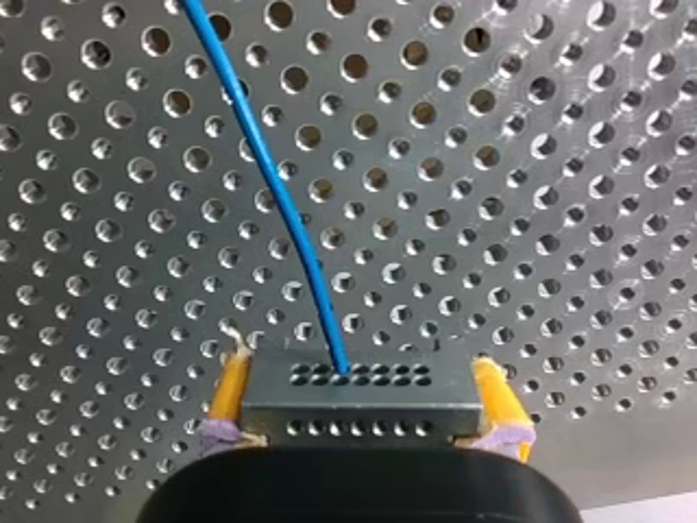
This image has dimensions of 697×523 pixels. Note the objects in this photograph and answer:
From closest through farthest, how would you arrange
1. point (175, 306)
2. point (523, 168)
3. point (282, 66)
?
point (282, 66) < point (523, 168) < point (175, 306)

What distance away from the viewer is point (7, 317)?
0.261 metres

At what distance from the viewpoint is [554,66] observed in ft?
0.717

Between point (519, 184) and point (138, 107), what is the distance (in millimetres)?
136

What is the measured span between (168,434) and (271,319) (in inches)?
3.08

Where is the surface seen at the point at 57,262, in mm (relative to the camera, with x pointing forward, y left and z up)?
(249, 110, 0)

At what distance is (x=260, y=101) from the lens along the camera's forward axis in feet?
0.726

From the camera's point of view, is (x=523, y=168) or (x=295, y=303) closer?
(x=523, y=168)

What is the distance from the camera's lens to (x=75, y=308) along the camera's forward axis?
260 millimetres

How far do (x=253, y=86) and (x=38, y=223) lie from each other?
0.313 ft

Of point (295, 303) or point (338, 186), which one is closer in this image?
point (338, 186)

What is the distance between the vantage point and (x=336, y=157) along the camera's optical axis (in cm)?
23.4

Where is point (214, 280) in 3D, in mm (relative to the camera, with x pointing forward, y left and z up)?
(259, 53, -7)

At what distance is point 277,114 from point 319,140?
0.017 meters

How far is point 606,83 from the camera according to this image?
22.4 cm

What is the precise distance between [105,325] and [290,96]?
122 millimetres

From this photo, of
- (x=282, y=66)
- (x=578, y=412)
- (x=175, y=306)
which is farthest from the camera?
(x=578, y=412)

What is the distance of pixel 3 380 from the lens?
276 millimetres

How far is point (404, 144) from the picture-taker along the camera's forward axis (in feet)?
0.768

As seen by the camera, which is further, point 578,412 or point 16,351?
point 578,412

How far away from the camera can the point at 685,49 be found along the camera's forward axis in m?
0.217

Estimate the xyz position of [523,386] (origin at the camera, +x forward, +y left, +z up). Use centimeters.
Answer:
(28.8, -7.7, -5.5)
